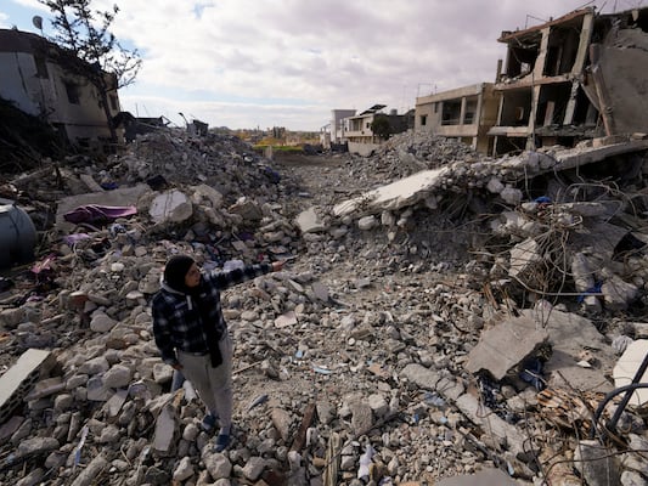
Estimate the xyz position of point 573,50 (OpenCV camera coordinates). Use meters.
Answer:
(11.32, -8.74, 14.10)

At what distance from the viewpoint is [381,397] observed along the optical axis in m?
2.55

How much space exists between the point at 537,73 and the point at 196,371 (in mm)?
19070

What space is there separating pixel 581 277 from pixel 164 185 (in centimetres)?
919

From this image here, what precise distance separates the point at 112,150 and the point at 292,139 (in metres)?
40.6

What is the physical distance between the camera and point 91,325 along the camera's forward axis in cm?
363

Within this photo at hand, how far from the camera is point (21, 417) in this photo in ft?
8.66

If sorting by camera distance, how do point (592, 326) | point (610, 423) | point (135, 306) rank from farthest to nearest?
point (135, 306)
point (592, 326)
point (610, 423)

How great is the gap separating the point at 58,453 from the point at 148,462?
735 mm

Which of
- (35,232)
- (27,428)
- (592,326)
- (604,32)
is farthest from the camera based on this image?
(604,32)

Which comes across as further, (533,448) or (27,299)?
(27,299)

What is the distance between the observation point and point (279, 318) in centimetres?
385

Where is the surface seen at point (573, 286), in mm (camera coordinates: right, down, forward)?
(2997, 518, 3732)

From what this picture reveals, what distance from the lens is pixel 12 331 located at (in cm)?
368

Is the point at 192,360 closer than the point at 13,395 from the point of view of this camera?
Yes

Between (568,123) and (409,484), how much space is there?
54.7 ft

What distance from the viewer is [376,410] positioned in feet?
7.99

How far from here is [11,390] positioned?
267 centimetres

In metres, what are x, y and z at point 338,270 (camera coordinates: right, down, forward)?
(0.26, 0.46, 5.39)

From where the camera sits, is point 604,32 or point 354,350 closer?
point 354,350

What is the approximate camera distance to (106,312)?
3845 millimetres

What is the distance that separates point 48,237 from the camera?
20.2 feet

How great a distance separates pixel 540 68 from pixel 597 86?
5.19 meters
